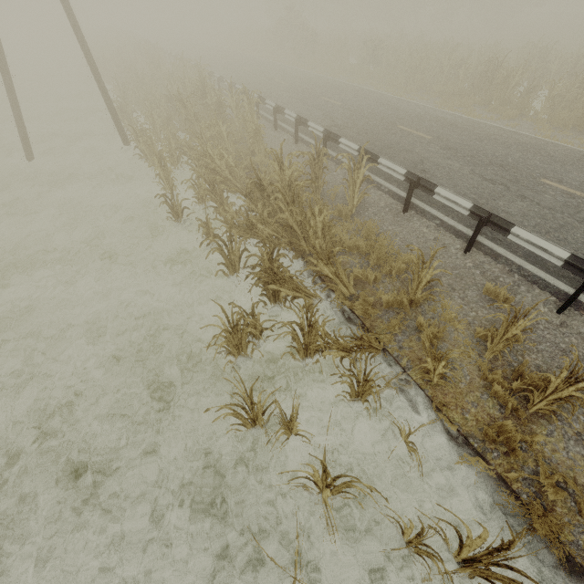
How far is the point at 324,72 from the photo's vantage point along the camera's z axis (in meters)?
21.4

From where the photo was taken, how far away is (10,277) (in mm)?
7742

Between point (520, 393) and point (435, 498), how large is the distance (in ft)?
6.08

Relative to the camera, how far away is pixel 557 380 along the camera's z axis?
358 cm

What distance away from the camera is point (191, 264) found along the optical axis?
7.88 metres

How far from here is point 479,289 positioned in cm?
577

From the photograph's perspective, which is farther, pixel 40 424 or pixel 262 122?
pixel 262 122

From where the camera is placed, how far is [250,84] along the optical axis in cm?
1873

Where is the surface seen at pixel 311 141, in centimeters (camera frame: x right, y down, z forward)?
(76, -585, 1138)

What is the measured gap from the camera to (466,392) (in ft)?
14.3

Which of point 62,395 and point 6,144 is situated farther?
point 6,144

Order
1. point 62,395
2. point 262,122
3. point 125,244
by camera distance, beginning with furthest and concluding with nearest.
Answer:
point 262,122 > point 125,244 > point 62,395

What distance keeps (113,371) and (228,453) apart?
2865 millimetres

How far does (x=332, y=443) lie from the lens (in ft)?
15.2

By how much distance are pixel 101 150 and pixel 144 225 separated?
304 inches

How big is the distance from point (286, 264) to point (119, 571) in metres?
5.89

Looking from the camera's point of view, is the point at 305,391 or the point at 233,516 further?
the point at 305,391

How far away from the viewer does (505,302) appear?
5465 millimetres

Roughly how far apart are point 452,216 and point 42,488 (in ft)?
31.4

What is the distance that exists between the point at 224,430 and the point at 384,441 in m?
2.58

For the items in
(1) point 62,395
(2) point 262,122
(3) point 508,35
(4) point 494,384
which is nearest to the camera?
(4) point 494,384

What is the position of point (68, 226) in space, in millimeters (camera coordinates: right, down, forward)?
(-7199, -2105, 9422)

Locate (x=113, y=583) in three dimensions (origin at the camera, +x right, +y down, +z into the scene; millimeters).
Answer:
(-2198, 3592, 3598)
